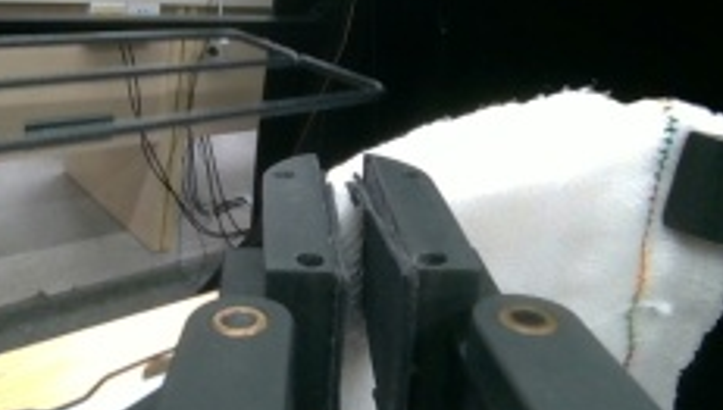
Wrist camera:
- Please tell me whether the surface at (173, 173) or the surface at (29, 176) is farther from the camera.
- the surface at (29, 176)
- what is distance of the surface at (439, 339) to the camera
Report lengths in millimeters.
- 81 mm
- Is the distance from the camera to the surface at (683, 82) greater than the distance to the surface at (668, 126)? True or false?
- true
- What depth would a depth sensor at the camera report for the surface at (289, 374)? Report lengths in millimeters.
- 64 mm
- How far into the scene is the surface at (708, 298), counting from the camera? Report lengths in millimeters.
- 182 mm
